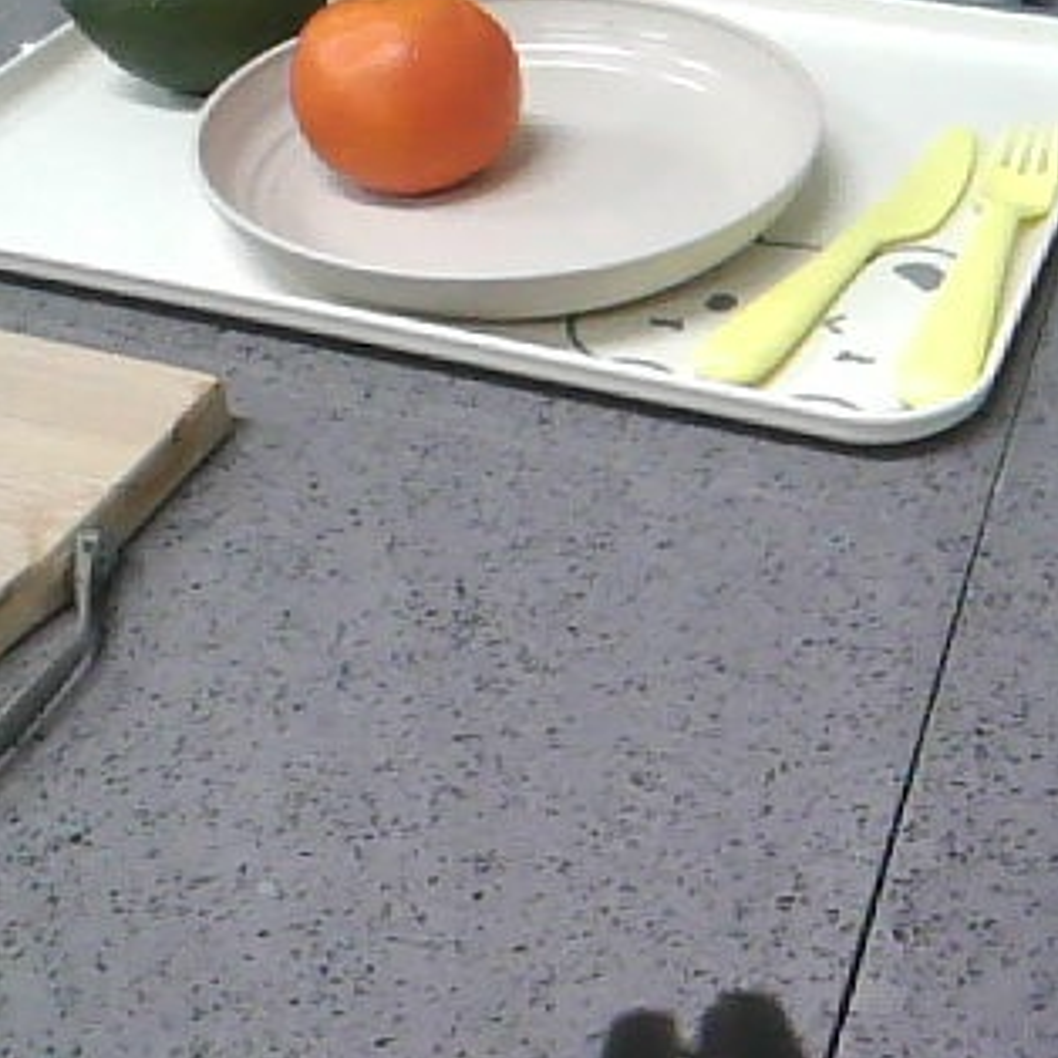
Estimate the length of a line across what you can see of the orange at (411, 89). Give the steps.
Physical size ≈ 7.0 cm
Endpoints: (291, 89), (520, 89)
Size in pixels = 520 - 291 = 229 px
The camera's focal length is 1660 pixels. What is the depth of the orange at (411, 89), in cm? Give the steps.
Distance from the camera = focal length × physical size / size in pixels = 1660 × 7.0 / 229 = 50.7 cm
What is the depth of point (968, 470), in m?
0.441
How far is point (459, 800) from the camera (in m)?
0.358
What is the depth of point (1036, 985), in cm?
32.2
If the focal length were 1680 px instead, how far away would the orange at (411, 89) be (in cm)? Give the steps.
Distance from the camera = focal length × physical size / size in pixels = 1680 × 7.0 / 229 = 51.4 cm
